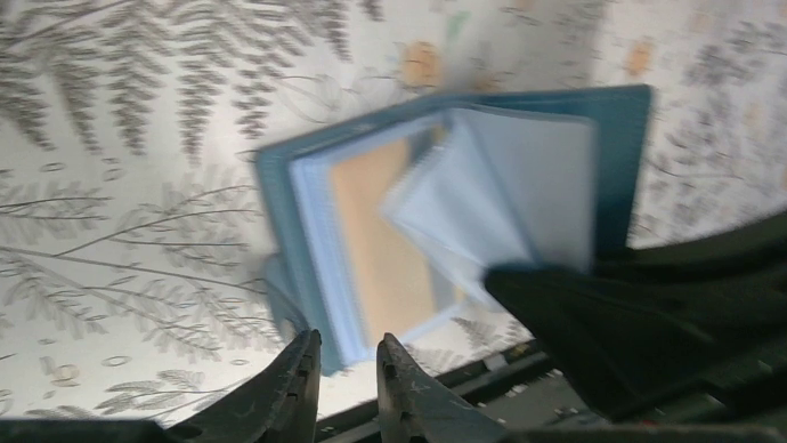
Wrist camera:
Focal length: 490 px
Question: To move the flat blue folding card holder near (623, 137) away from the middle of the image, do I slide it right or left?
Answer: right

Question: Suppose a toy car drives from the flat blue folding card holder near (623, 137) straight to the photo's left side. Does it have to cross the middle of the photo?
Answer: yes

